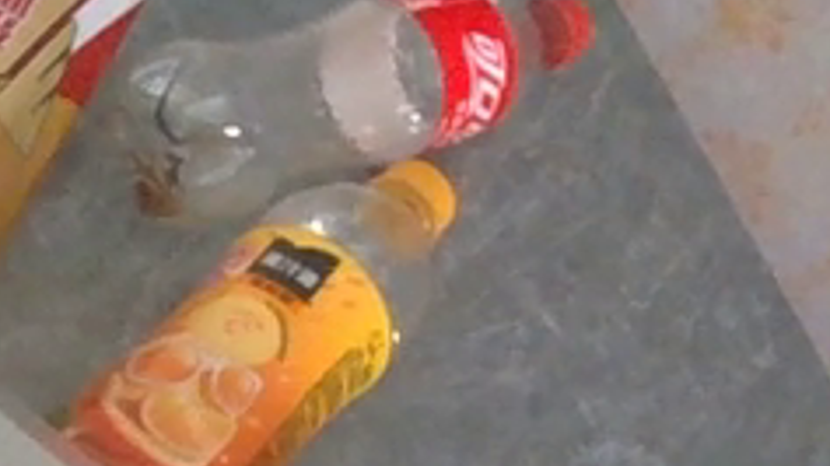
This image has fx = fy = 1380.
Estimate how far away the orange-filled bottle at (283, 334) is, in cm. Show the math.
True span: about 5.8 cm
Endpoints: (217, 268), (351, 402)
Apparent span = sqrt((351 - 217)^2 + (402 - 268)^2) = 190 px
Depth = focal length * true span / apparent span = 1380 * 5.8 / 190 = 42.1 cm
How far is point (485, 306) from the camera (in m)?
0.552
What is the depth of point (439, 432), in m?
0.510
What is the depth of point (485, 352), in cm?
54.1
